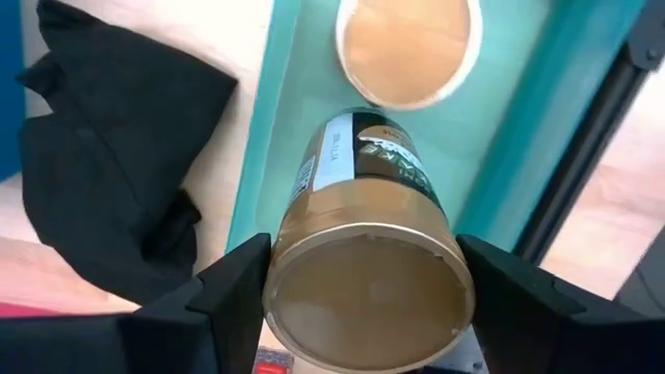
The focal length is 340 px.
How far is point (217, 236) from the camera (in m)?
0.29
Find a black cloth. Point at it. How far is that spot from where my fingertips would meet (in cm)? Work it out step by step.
Where the fingertips would meet: at (366, 246), depth: about 10.9 cm
Black cloth: at (137, 98), depth: about 19.4 cm
Ahead = object depth - fingertip depth = 19.4 - 10.9 = 8.5 cm
Right of the fingertips: about -12.5 cm
Down from the fingertips: about -7.1 cm
Distance = sqrt(ahead^2 + right^2 + down^2) = sqrt(8.5^2 + (-12.5)^2 + (-7.1)^2) = 16.7 cm
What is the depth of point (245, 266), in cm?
7.8
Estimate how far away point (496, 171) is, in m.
0.27
